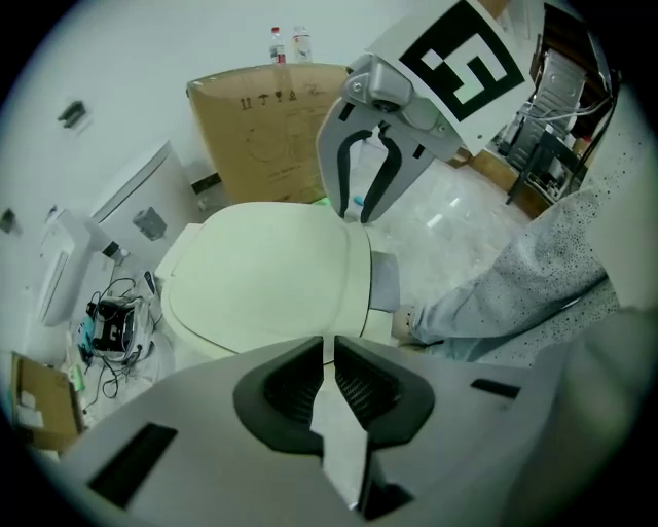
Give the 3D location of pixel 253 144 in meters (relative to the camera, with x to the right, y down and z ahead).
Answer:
(-0.263, -0.413, 0.445)

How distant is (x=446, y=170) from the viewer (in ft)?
4.006

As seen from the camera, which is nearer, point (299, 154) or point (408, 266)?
point (299, 154)

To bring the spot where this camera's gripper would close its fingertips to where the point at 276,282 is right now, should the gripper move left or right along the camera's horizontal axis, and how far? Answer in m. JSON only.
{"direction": "left", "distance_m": 0.059}

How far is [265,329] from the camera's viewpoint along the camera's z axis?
12.8 centimetres

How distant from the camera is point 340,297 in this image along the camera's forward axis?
0.455 feet

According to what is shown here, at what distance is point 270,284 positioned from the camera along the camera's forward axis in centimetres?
14.9

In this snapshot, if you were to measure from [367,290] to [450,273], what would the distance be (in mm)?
736

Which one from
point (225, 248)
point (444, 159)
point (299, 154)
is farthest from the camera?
point (299, 154)

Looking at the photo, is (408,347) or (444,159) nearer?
(444,159)

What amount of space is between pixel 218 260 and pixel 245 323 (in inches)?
3.29

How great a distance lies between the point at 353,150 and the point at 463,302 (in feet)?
3.766

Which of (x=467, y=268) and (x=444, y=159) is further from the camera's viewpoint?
(x=467, y=268)

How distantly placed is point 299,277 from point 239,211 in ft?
0.488

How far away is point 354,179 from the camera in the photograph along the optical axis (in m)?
1.001

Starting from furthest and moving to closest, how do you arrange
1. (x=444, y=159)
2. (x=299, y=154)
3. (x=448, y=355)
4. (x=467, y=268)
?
(x=467, y=268)
(x=299, y=154)
(x=448, y=355)
(x=444, y=159)

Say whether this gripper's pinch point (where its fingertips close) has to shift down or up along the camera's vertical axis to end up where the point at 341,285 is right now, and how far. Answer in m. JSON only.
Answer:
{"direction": "up", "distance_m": 0.031}

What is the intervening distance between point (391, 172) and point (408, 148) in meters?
0.029

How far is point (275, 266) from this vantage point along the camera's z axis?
158 mm

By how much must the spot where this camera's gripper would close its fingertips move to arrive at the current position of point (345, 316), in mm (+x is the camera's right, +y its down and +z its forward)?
(8, -5, 21)

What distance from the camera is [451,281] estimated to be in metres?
0.608

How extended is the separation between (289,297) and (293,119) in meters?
0.637

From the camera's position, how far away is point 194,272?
0.505 feet

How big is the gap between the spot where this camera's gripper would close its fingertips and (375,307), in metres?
0.046

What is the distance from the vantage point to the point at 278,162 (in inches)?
21.48

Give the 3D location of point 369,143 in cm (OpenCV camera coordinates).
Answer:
(44.7, -126.1, 140.7)

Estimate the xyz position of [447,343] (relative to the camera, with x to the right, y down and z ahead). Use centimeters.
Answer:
(35.1, 24.0, 35.8)
